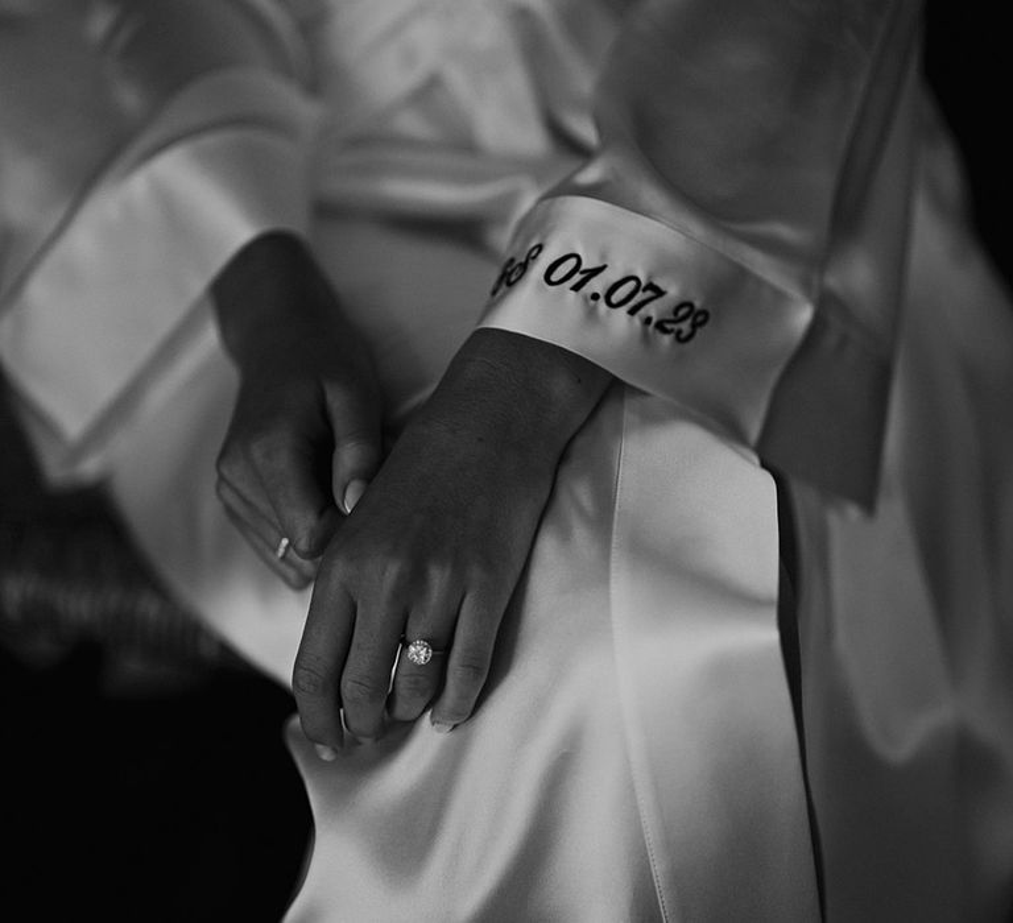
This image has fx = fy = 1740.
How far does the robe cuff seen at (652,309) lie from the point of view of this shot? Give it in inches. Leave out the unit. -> 26.3
